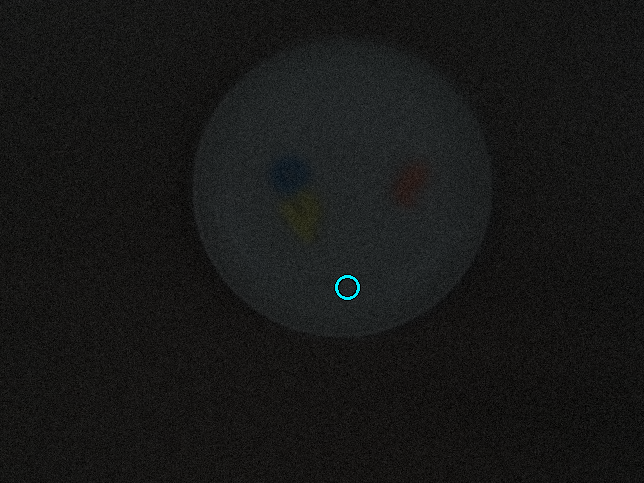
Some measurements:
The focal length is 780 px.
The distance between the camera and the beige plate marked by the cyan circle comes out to 55.5 centimetres.
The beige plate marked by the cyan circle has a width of 20.0 centimetres.
